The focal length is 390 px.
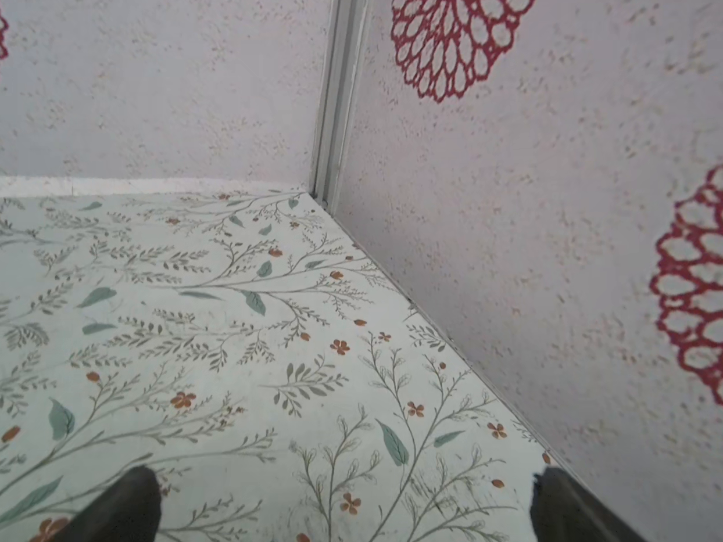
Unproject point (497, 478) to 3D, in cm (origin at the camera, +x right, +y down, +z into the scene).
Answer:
(9.0, 13.0, 26.5)

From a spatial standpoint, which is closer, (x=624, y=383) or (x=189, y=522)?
(x=189, y=522)

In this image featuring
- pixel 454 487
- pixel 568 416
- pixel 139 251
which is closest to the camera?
pixel 454 487

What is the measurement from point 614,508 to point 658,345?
13.2cm

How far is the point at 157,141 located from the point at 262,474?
0.445m

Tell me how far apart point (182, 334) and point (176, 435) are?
0.090m

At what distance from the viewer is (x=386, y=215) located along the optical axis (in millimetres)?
536

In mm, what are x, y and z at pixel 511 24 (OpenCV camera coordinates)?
(132, -204, 347)

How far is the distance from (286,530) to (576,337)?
0.260 m

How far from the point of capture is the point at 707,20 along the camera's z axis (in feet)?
0.777

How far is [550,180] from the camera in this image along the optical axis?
0.334 meters

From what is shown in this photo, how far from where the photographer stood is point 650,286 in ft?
0.913

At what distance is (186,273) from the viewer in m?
0.374

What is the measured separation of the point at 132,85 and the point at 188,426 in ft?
1.351

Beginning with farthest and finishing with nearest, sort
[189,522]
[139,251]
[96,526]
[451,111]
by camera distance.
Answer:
1. [451,111]
2. [139,251]
3. [189,522]
4. [96,526]

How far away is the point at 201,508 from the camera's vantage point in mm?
211

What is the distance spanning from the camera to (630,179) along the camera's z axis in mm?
281

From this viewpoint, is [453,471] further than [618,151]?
No

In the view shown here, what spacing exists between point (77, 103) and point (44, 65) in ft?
0.142

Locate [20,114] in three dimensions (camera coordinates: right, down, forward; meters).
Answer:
(-0.387, -0.166, 0.424)

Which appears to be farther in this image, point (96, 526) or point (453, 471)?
point (453, 471)

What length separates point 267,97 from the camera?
0.550 m

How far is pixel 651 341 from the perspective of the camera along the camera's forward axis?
28.1 centimetres
